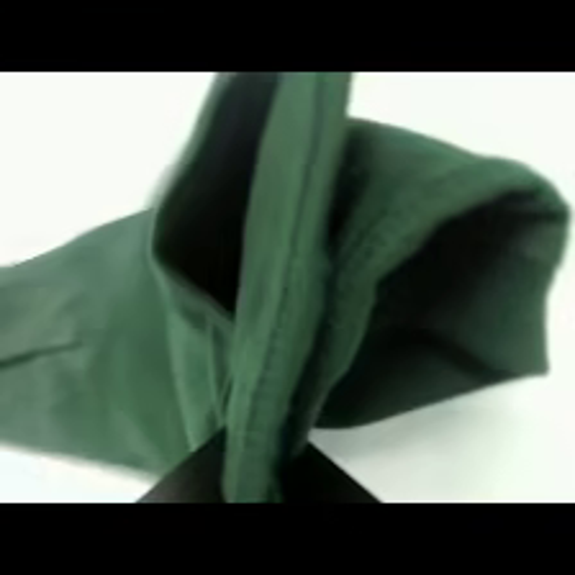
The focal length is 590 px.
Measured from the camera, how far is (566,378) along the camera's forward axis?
194mm

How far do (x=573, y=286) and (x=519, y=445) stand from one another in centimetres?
5.9

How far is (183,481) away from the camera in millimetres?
142

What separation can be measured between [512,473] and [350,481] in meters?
0.098

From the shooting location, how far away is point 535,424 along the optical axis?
0.203 metres

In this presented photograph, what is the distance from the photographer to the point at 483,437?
0.705 feet

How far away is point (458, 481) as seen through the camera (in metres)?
0.226

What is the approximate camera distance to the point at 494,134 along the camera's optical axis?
19.7cm

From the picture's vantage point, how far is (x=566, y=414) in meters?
0.195

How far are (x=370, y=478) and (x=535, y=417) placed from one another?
7.6 cm

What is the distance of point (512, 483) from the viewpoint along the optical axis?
212mm

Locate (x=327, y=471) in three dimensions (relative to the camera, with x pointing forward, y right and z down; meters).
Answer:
(0.150, 0.020, 0.039)

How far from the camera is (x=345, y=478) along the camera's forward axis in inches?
5.70

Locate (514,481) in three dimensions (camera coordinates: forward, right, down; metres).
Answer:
(0.211, 0.095, 0.058)

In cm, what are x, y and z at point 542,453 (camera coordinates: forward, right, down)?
(20.2, 10.1, 4.6)
